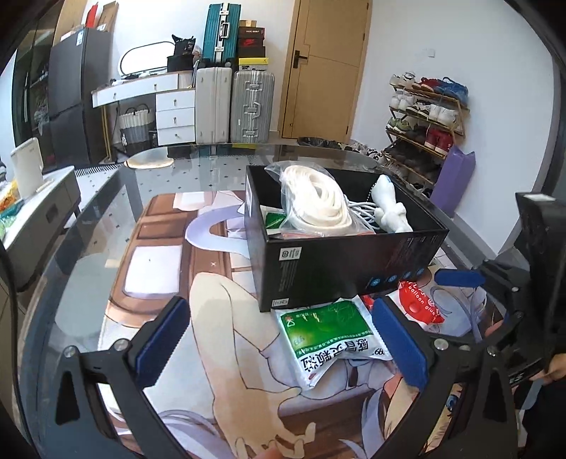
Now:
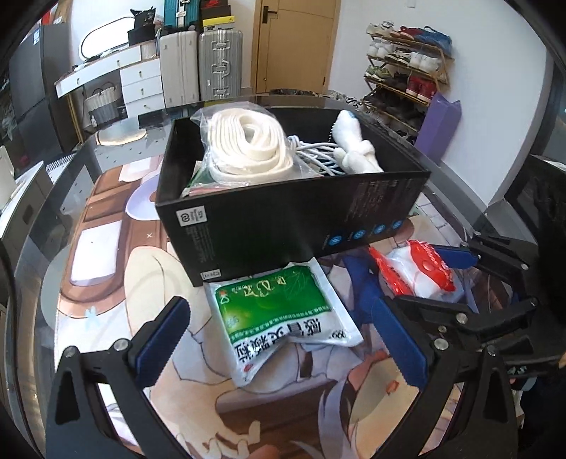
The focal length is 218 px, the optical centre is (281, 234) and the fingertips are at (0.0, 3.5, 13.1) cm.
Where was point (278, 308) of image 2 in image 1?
[335, 330]
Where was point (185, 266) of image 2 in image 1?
[264, 293]
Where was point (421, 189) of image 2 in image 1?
[441, 243]
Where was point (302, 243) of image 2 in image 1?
[351, 284]
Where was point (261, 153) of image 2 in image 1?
[330, 210]
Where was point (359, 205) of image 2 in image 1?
[397, 256]
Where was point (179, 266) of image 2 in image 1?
[245, 294]
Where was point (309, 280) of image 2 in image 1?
[356, 312]
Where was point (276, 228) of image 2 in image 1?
[340, 270]
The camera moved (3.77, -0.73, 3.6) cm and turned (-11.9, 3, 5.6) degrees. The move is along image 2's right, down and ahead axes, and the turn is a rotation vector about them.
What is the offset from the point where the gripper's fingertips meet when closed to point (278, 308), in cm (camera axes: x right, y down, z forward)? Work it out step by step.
In image 1: (335, 330)
Lens distortion: too large to triangulate
Estimated depth ≈ 11.8 cm
Right of the camera ≈ -0.2 cm
Down from the camera ≈ 4.2 cm
From the fingertips = (right, down, depth) − fingertips = (-0.2, 4.2, 11.8) − (0.0, 3.5, 13.1) = (-0.2, 0.7, -1.3) cm
Would the fingertips close on that exact spot? yes
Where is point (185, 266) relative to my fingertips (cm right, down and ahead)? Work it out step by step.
In image 1: (264, 293)
Lens distortion: too large to triangulate
Estimated depth ≈ 11.4 cm
Right of the camera ≈ -5.4 cm
Down from the camera ≈ 1.8 cm
From the fingertips = (right, down, depth) − fingertips = (-5.4, 1.8, 11.4) − (0.0, 3.5, 13.1) = (-5.4, -1.7, -1.7) cm
Would the fingertips close on that exact spot? no
